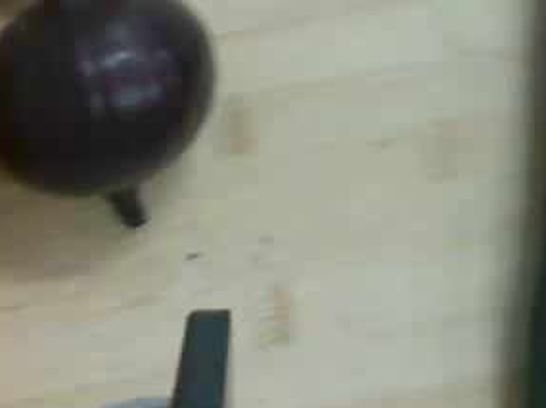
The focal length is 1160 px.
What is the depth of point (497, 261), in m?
0.419
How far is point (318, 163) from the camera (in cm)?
42.6
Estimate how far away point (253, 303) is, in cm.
41.4
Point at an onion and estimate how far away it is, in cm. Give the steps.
Pixel: (92, 85)
Endpoints: (2, 30), (188, 144)
Size in pixels = sqrt((188 - 2)**2 + (144 - 30)**2) = 218 px
True size ~ 7.1 cm
Depth = focal length * true size / size in pixels = 1160 * 7.1 / 218 = 37.8 cm
